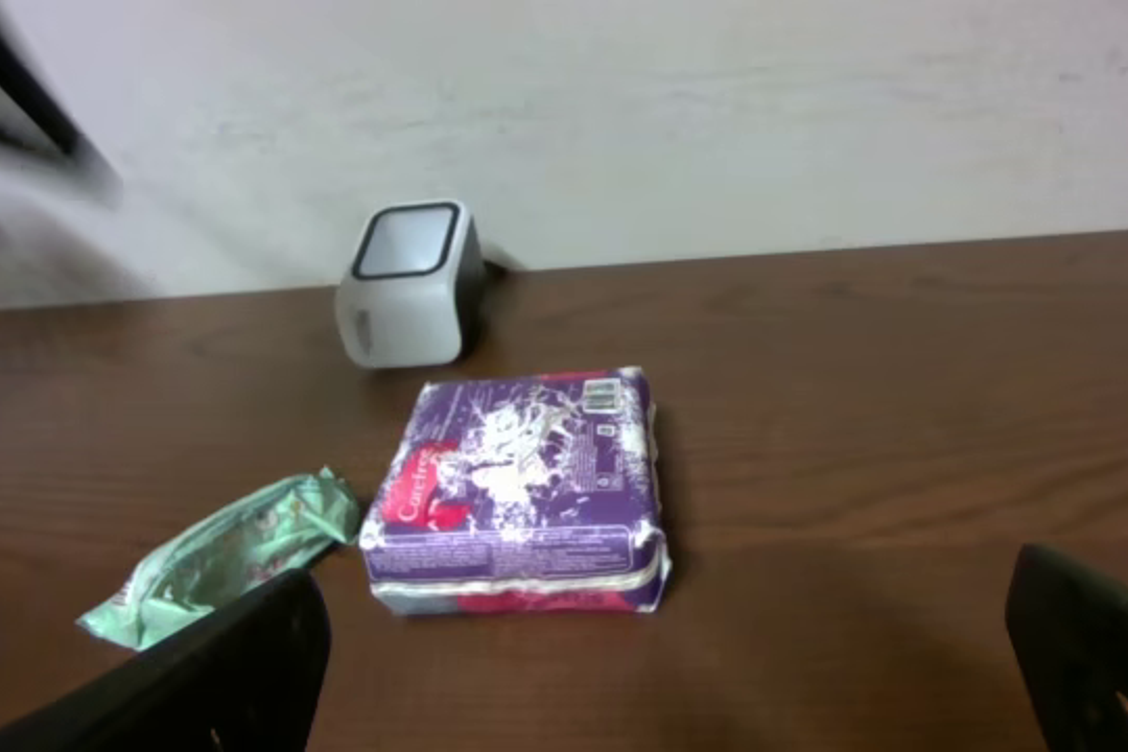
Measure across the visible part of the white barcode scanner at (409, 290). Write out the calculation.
Actual size ≈ 12.5 cm
Edges: (409, 205), (409, 364)
Size in pixels = 364 - 205 = 159 px
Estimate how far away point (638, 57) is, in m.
0.516
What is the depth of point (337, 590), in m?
0.324
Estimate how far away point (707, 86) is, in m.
0.525
